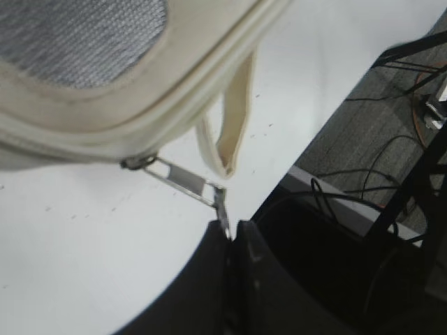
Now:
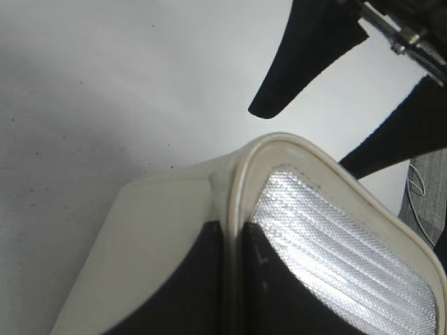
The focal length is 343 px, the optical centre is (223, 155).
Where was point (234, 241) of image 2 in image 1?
moved
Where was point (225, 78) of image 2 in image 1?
out of view
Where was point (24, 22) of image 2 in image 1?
out of view
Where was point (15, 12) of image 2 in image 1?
out of view
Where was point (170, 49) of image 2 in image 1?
out of view
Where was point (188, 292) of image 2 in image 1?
on the gripper
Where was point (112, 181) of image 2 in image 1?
out of view
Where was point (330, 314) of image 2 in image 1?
on the gripper
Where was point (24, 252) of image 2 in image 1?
out of view
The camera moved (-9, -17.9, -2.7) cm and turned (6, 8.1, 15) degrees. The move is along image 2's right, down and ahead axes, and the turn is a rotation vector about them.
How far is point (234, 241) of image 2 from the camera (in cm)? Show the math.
Same point in image 1: it moved, so can't triangulate
Estimated depth ≈ 10.8 cm
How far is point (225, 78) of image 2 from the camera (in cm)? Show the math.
Same point in image 1: out of view, so can't triangulate
Estimated depth ≈ 29.9 cm
